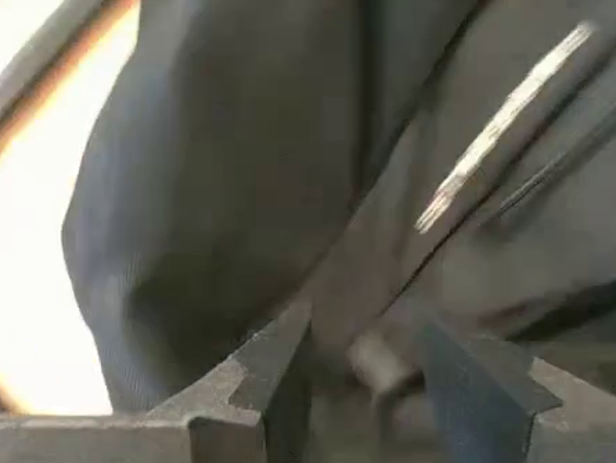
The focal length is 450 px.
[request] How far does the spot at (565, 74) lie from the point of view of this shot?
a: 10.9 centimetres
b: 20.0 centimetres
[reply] b
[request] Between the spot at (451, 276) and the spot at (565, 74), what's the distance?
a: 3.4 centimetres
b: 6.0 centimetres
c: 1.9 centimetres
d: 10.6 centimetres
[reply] d
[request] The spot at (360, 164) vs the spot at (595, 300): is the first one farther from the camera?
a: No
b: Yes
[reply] b
